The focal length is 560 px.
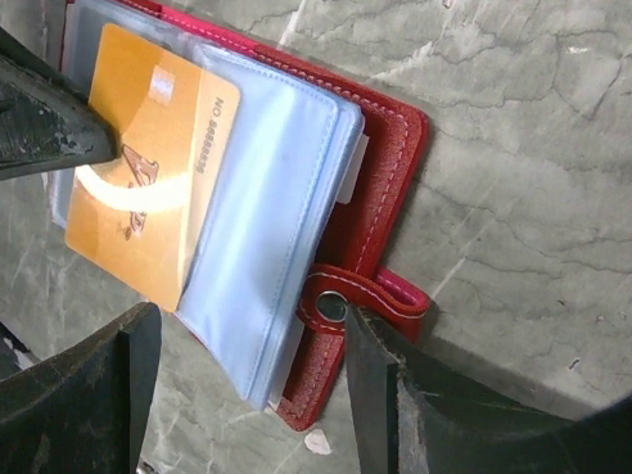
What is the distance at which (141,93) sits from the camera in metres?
0.173

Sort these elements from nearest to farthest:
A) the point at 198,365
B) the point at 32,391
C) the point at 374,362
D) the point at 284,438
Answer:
the point at 32,391 → the point at 374,362 → the point at 284,438 → the point at 198,365

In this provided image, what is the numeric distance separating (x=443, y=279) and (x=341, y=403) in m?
0.054

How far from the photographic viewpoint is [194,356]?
20.8 cm

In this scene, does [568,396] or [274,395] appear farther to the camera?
[274,395]

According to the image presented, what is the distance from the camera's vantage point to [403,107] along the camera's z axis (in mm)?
135

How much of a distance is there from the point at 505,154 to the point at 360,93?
39 mm

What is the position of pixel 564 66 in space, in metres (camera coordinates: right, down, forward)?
(0.049, -0.034, 0.115)

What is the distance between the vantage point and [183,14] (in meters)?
0.175

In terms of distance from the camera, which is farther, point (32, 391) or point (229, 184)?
point (229, 184)

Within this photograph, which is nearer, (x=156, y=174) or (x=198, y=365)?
(x=156, y=174)

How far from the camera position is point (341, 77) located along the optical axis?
0.477 ft

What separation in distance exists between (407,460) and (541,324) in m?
0.061

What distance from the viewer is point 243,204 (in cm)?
15.8

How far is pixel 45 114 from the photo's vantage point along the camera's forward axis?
176 millimetres

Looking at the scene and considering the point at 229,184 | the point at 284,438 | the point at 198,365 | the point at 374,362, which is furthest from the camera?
the point at 198,365

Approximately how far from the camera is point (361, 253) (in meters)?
0.147

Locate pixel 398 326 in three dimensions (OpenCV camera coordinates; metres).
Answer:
(0.021, 0.023, 0.144)

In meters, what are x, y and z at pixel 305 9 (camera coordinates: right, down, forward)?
(-0.003, -0.060, 0.149)

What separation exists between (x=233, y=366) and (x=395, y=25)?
0.350ft

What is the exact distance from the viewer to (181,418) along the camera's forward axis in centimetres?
22.1

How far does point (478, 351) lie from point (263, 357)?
6.0 centimetres

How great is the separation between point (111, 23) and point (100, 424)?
130mm
